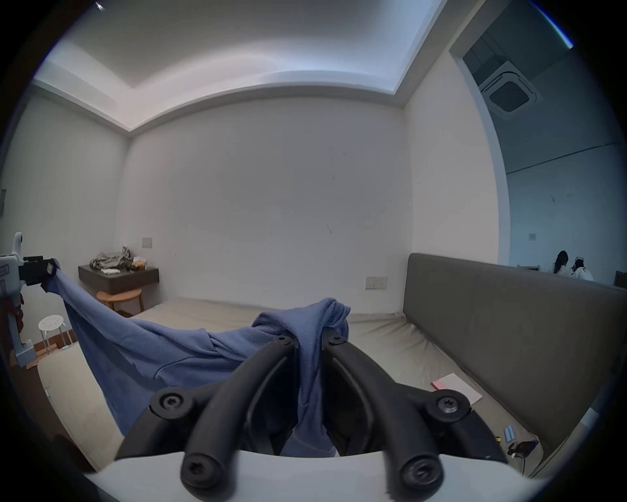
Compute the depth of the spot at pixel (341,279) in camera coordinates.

139 centimetres

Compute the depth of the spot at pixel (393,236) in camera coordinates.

137 centimetres

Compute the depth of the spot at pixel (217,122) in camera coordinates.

131 centimetres

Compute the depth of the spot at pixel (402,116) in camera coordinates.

130 centimetres

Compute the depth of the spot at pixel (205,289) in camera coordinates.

141 centimetres

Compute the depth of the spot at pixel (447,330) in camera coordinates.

76 centimetres

